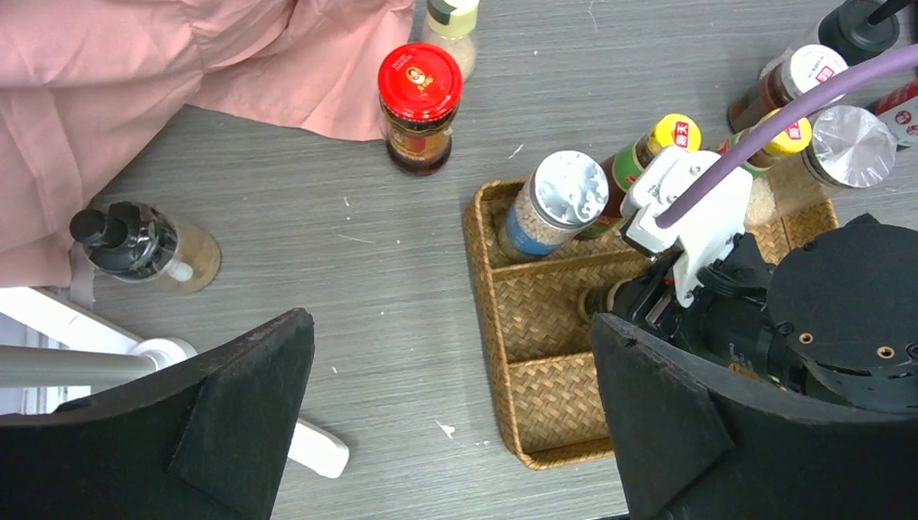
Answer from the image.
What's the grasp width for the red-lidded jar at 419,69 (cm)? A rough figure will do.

6 cm

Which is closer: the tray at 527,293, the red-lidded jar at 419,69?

the red-lidded jar

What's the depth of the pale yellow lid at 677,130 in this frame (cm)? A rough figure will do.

31 cm

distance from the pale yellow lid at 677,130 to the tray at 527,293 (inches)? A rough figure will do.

9 in

